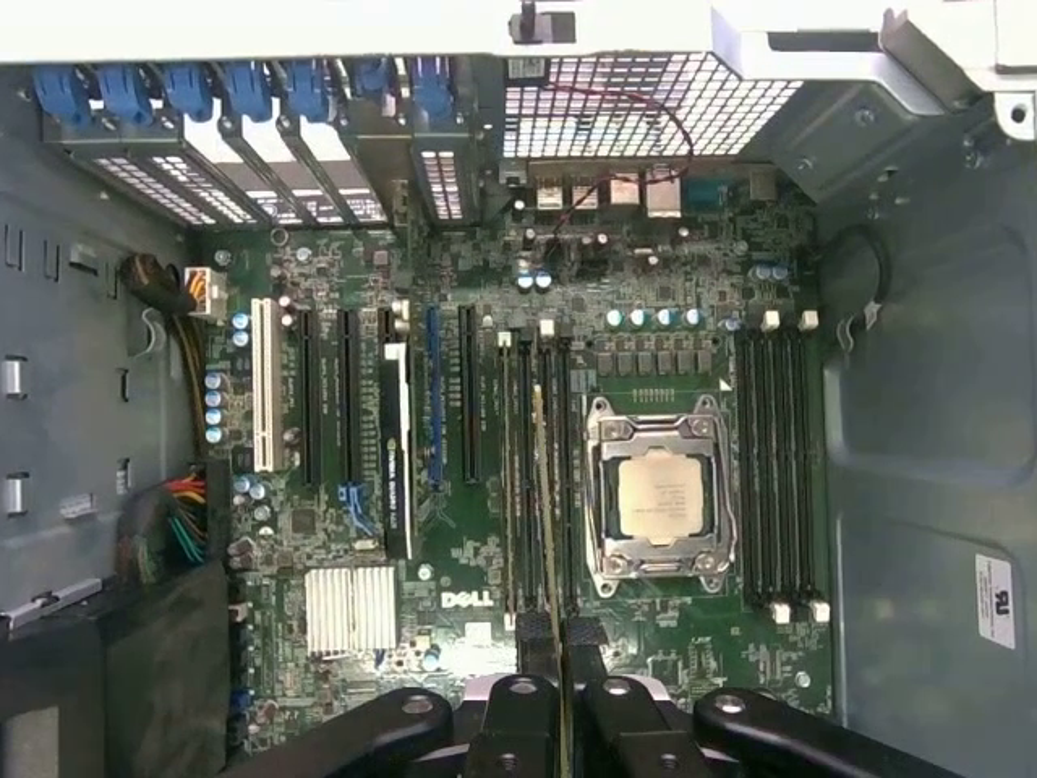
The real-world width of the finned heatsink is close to 4.4cm.
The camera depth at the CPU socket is 32.7cm.
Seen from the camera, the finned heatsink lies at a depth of 31.8cm.
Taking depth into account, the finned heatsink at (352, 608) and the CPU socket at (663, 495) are 16.6cm apart.
